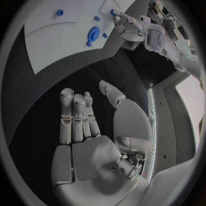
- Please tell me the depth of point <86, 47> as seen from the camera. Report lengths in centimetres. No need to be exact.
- 22 cm
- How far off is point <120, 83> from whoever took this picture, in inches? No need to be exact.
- 43 in
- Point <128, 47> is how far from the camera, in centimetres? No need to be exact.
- 100 cm
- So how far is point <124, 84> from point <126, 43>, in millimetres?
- 749 mm
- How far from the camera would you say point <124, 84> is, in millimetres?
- 1183 mm
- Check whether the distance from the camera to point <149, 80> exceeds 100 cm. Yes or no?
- Yes
